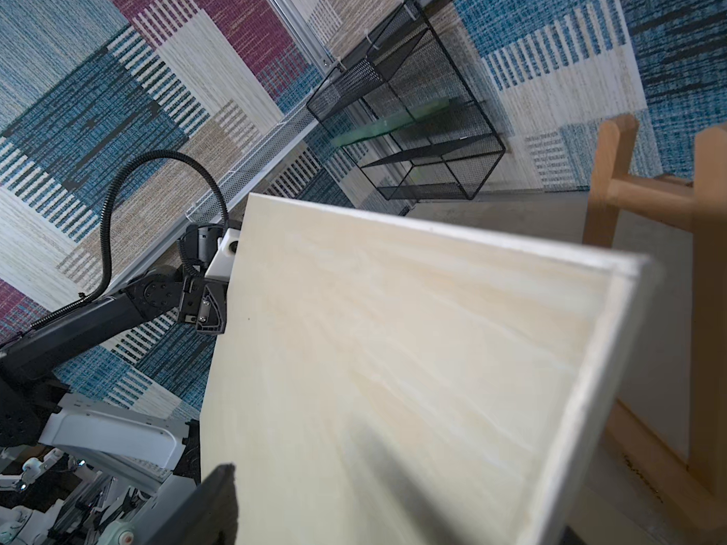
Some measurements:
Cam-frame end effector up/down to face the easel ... Up.
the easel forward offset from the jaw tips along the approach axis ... 12.5 cm.
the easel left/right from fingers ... 18.7 cm to the right.
